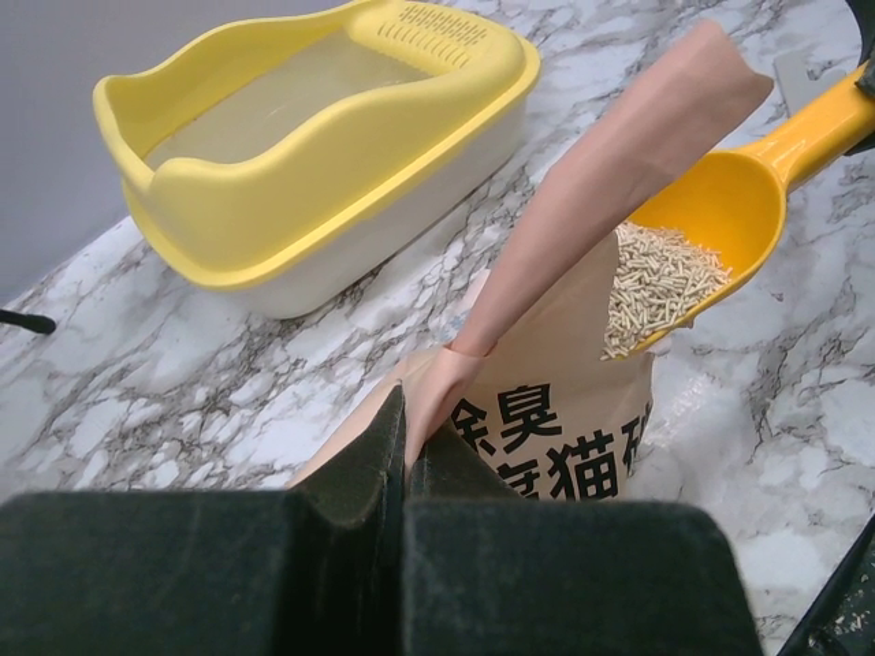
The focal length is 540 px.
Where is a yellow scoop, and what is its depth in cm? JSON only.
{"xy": [728, 204], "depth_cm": 22.4}
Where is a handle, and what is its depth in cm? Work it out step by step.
Location: (837, 122)
Edges: (802, 111), (835, 159)
Size in the image = √((835 − 802)² + (159 − 111)²) = 58 px
Actual size ≈ 2.4 cm
Depth = focal length × actual size / size in the image = 540 × 2.4 / 58 = 22.3 cm
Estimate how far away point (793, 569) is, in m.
0.281
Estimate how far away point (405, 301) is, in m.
0.448
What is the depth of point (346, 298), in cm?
46.6
